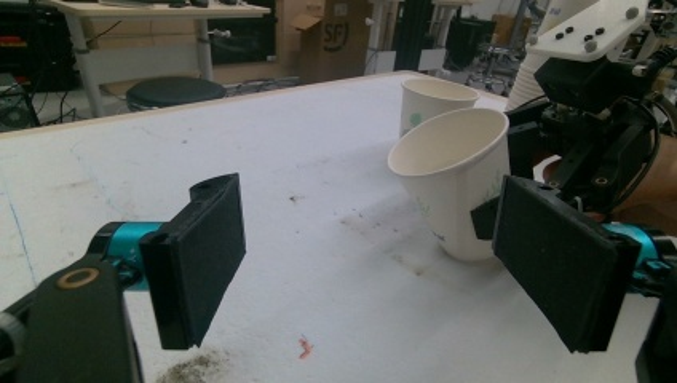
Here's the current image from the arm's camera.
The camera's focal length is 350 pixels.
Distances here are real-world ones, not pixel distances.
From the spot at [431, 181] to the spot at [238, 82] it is 274.6 centimeters.
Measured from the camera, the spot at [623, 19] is 19.0 centimeters away.
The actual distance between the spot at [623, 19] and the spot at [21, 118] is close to 179.1 centimeters.
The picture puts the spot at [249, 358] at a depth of 16.9 centimeters.
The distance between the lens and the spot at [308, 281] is 21.5 centimeters.
